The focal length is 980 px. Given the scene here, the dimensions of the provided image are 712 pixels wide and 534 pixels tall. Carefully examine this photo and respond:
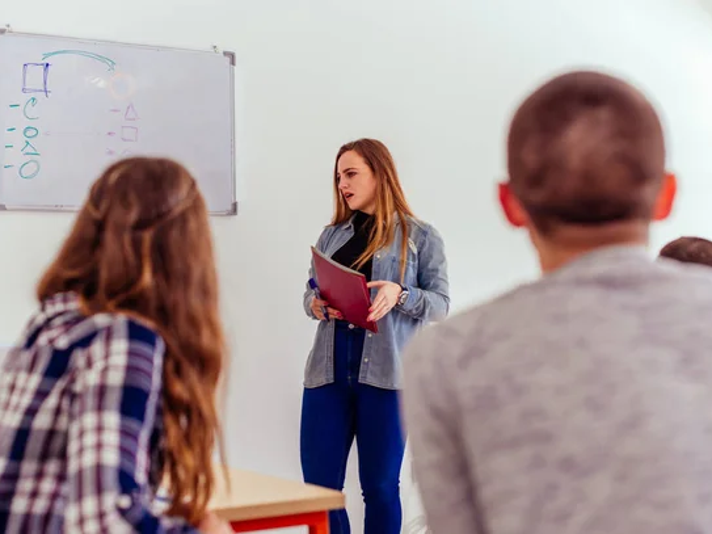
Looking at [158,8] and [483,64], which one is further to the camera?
[483,64]

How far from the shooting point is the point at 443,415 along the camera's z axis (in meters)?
0.92

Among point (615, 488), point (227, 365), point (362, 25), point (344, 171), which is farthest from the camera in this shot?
point (362, 25)

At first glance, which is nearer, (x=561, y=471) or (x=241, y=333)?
(x=561, y=471)

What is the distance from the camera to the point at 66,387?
44.0 inches

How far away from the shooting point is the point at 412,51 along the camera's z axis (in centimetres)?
403

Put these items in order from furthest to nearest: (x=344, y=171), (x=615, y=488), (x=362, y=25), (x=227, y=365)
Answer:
(x=362, y=25) → (x=344, y=171) → (x=227, y=365) → (x=615, y=488)

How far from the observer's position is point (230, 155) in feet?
12.0

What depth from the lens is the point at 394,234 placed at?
10.6 feet

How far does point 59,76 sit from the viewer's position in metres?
3.38

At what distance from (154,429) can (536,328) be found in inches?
20.6

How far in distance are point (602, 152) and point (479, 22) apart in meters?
3.42

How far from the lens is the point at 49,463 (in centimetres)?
113

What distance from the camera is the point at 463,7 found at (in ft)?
13.6

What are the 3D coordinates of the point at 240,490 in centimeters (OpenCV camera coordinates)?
(-19, 37, 163)

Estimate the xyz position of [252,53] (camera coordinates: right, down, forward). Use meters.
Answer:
(-0.39, -0.80, 3.71)

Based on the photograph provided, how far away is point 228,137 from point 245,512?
2330 mm

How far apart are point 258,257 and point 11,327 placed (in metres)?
0.92

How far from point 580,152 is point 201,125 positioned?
284 centimetres

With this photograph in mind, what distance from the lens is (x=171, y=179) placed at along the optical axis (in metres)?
1.22

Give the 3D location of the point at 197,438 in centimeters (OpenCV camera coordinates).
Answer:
(-20, 21, 122)

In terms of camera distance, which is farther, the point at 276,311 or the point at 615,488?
the point at 276,311

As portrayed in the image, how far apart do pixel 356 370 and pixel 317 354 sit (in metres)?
0.15
